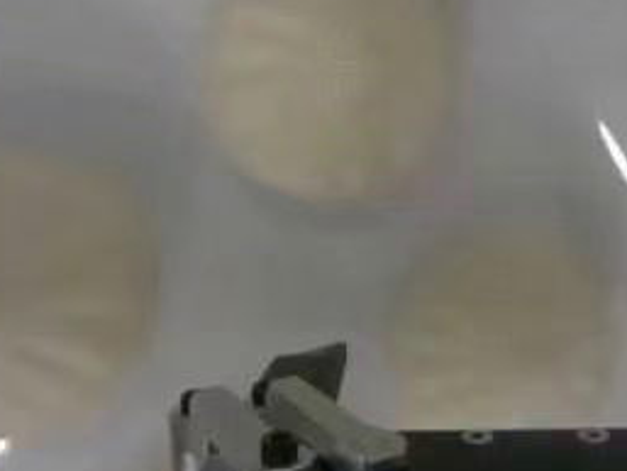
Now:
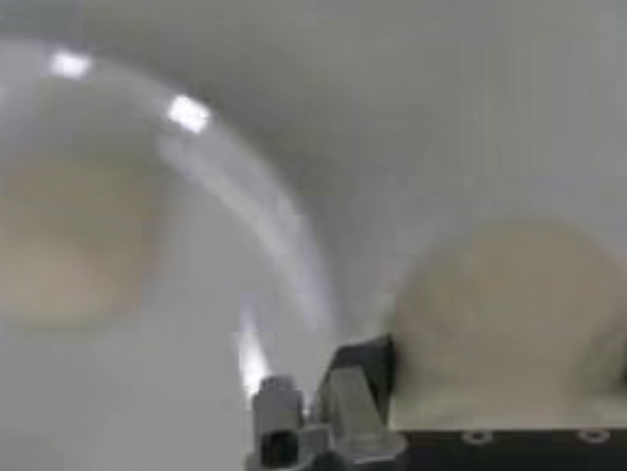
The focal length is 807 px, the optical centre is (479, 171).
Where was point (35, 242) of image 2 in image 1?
[287, 95]
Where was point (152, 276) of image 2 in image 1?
[445, 134]
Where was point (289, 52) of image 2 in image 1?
out of view
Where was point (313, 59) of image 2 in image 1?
out of view
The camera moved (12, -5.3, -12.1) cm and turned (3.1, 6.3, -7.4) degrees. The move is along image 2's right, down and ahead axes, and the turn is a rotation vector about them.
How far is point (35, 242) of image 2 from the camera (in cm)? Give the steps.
Match in image 1: (287, 95)
Lens distortion: small
Without the rotation = (287, 95) rotated by (-3.1, -6.3, 7.4) degrees = (201, 106)
Disparity in x = 201 - 35 = 166 px
Pixels from centre = 201 - 479 = -278 px
Depth = (focal length * move right - pixels from centre * move ahead) / disparity = (807 * 12 - (-278) * (-12.1)) / 166 = (9684 - 3363.8) / 166 = 6320.2 / 166 = 38.1 cm
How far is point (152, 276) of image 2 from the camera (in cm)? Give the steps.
Match in image 1: (445, 134)
Lens distortion: small
Without the rotation = (445, 134) rotated by (-3.1, -6.3, 7.4) degrees = (358, 168)
Disparity in x = 358 - 152 = 206 px
Pixels from centre = 358 - 479 = -121 px
Depth = (focal length * move right - pixels from centre * move ahead) / disparity = (807 * 12 - (-121) * (-12.1)) / 206 = (9684 - 1464.1) / 206 = 8219.9 / 206 = 39.9 cm
